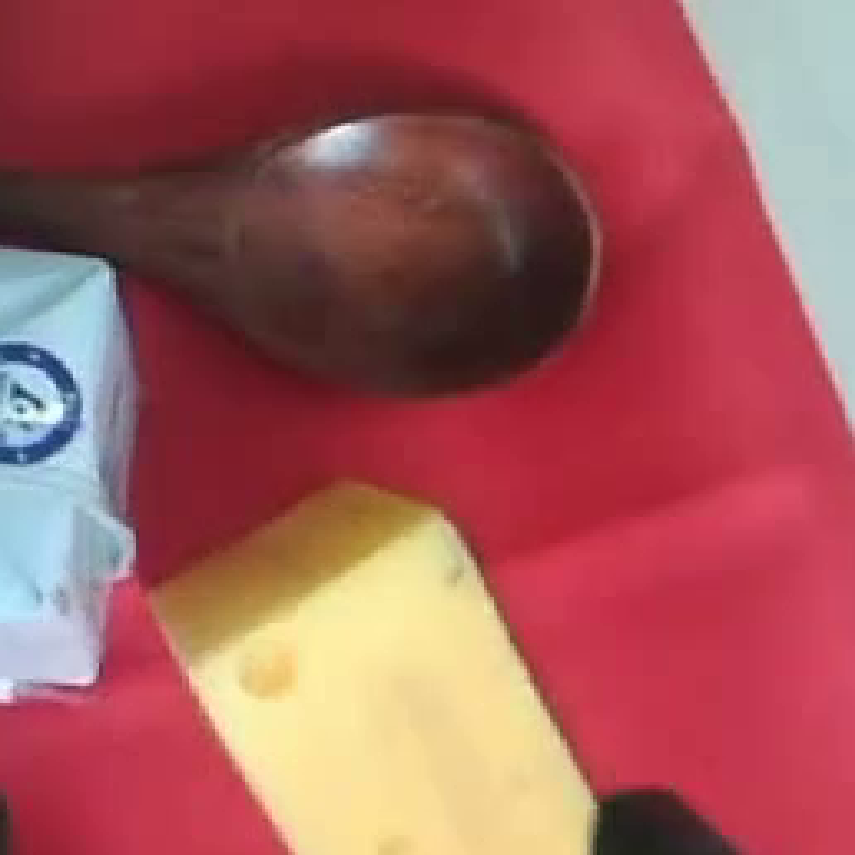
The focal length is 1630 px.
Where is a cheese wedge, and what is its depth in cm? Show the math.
Position in the image: (382, 750)
Opposite edges: (285, 846), (539, 695)
Apparent size = √((539 − 285)² + (846 − 695)²) = 295 px
Actual size ≈ 3.5 cm
Distance from the camera = focal length × actual size / apparent size = 1630 × 3.5 / 295 = 19.3 cm
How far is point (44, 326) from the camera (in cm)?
17.9
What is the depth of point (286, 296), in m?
0.222
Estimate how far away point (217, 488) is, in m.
0.220
